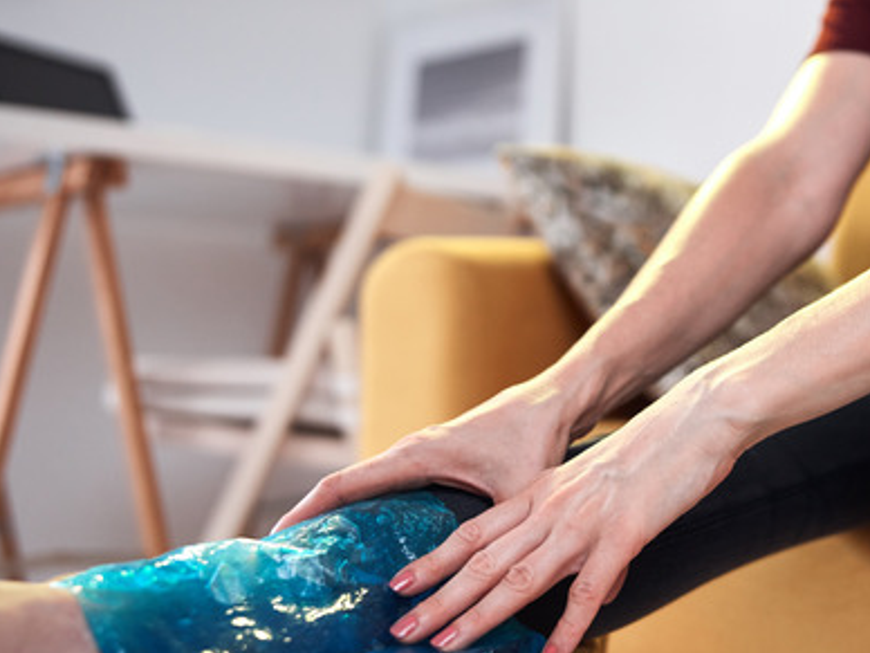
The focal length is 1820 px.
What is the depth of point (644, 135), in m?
2.91
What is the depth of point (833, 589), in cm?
115.6
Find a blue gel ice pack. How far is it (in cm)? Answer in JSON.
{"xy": [276, 647], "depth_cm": 78.7}
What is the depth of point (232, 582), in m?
0.80
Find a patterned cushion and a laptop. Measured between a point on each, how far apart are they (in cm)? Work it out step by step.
Patterned cushion: at (624, 236), depth ≈ 150.7 cm
Laptop: at (43, 77), depth ≈ 265.2 cm
Gap in the image plane ≈ 97.0 cm
Depth gap = 265.2 − 150.7 = 114.5 cm
Straight-line distance = √(gap in the image plane² + depth gap²) = √(97.0² + 114.5²) = 150.1 cm
